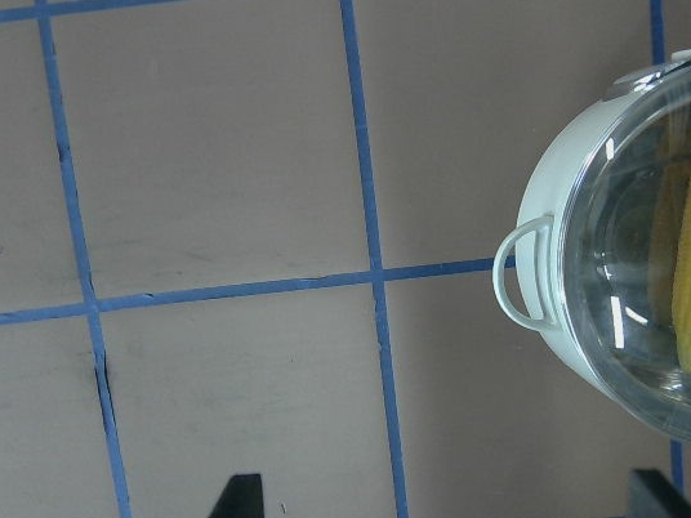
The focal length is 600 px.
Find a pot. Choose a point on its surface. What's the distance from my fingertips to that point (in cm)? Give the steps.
Where the fingertips would meet: at (440, 485), depth ≈ 16.0 cm
Pot: at (615, 242), depth ≈ 44.6 cm
Ahead = object depth - fingertip depth = 44.6 - 16.0 = 28.6 cm
Right of the fingertips ≈ 15.2 cm
Down from the fingertips ≈ -7.7 cm
Straight-line distance = sqrt(ahead^2 + right^2 + down^2) = sqrt(28.6^2 + 15.2^2 + (-7.7)^2) = 33.3 cm
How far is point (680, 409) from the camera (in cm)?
37.5
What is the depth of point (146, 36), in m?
0.471
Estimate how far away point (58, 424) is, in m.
0.510
